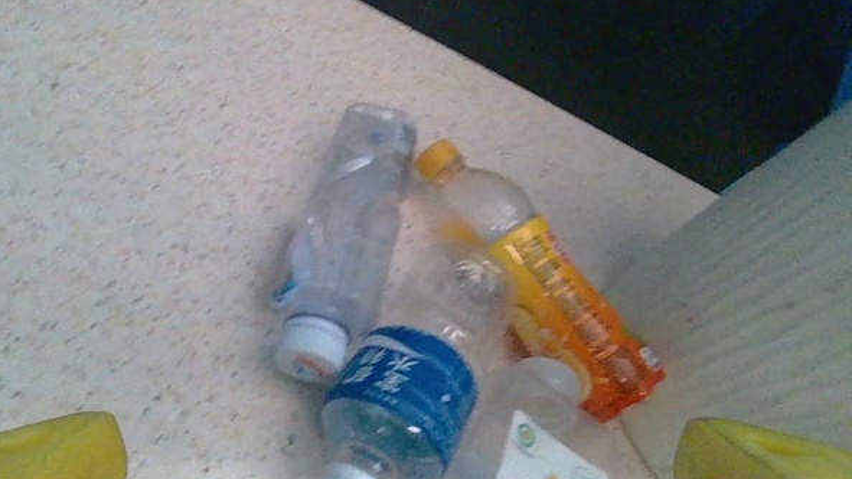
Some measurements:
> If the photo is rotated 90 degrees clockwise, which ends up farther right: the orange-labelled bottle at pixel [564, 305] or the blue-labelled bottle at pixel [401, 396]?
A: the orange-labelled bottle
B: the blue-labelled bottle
A: the orange-labelled bottle
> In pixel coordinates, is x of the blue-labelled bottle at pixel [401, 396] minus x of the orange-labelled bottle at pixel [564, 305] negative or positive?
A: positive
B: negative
B: negative
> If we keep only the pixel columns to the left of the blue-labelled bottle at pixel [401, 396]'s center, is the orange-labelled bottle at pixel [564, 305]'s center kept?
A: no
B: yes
A: no
